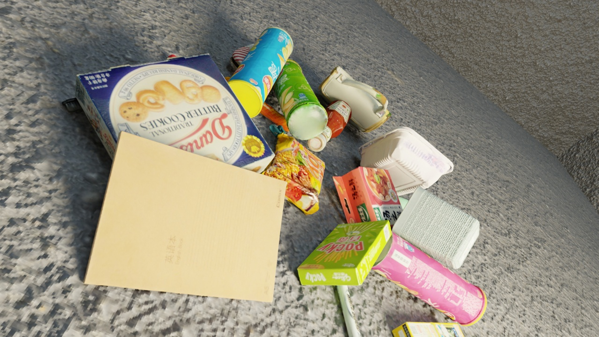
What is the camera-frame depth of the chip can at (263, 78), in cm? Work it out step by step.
Edges: (283, 29), (242, 105)
Physical size across the view ≈ 15.4 cm
Apparent size = √((283 - 242)² + (105 - 29)²) = 86 px
Focal length ≈ 430 px
Distance from the camera = focal length × physical size / apparent size = 430 × 15.4 / 86 = 77.0 cm
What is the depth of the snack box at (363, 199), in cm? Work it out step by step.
Edges: (333, 176), (402, 210)
Physical size across the view ≈ 13.7 cm
Apparent size = √((402 - 333)² + (210 - 176)²) = 77 px
Distance from the camera = focal length × physical size / apparent size = 430 × 13.7 / 77 = 76.5 cm
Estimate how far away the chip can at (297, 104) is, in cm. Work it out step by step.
Edges: (283, 69), (321, 133)
Physical size across the view ≈ 14.0 cm
Apparent size = √((321 - 283)² + (133 - 69)²) = 74 px
Distance from the camera = focal length × physical size / apparent size = 430 × 14.0 / 74 = 81.4 cm
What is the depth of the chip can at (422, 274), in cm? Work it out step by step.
Edges: (382, 250), (483, 314)
Physical size across the view ≈ 19.6 cm
Apparent size = √((483 - 382)² + (314 - 250)²) = 120 px
Distance from the camera = focal length × physical size / apparent size = 430 × 19.6 / 120 = 70.2 cm
